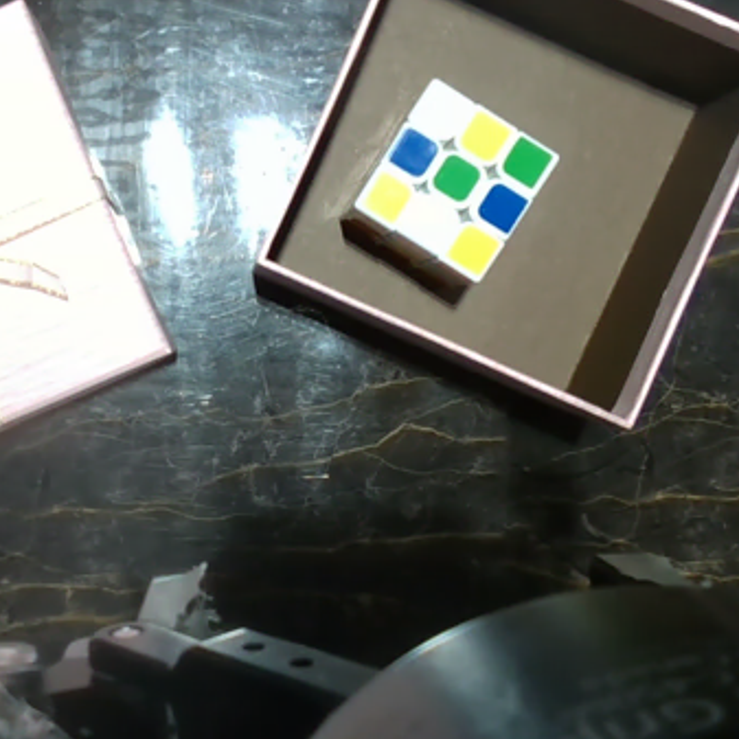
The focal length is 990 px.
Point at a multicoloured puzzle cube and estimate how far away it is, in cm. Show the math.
Pixel: (459, 178)
Edge pixels: (390, 149), (514, 227)
Apparent span = √((514 − 390)² + (227 − 149)²) = 146 px
Physical span ≈ 5.4 cm
Distance = focal length × physical span ÷ apparent span = 990 × 5.4 ÷ 146 = 36.6 cm
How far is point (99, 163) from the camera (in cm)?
42.2
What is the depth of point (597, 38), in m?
0.401
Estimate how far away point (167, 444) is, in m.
0.425
